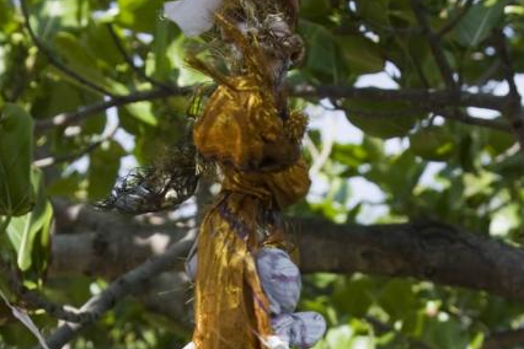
Measure the width of the twig at (404, 96) from the image. (Unit: inches)
0.4
